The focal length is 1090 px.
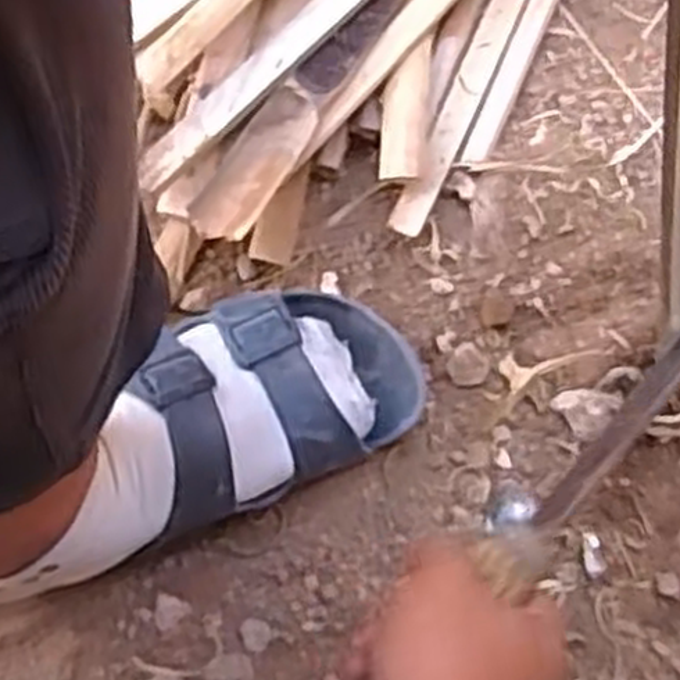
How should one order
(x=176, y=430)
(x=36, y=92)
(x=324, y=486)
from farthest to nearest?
(x=324, y=486) > (x=176, y=430) > (x=36, y=92)

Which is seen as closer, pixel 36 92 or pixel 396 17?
pixel 36 92

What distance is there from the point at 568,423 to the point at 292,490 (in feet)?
0.538

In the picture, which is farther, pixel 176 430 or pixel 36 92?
pixel 176 430

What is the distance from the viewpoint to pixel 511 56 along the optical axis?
0.674 metres

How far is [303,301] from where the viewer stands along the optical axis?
64.6 cm

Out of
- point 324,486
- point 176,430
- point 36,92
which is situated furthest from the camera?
point 324,486

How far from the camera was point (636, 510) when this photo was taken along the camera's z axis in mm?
627

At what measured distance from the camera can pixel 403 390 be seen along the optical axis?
24.88 inches

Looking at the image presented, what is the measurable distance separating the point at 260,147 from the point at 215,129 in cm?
2.7

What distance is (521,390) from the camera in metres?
0.641

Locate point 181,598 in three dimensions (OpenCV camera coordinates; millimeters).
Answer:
(-86, 141, 638)

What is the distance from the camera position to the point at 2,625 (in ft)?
2.125

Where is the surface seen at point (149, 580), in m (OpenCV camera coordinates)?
(-0.104, 0.131, 0.642)

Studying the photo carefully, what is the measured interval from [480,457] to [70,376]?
309 millimetres

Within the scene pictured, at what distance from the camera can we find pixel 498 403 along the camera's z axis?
645 millimetres

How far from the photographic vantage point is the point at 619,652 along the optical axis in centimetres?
62.7

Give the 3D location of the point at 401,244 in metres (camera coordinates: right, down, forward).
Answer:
(0.038, -0.059, 0.669)

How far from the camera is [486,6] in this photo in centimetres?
67.1

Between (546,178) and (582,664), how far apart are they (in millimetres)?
280

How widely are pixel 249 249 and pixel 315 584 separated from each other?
196 mm

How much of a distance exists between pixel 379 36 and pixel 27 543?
1.097ft
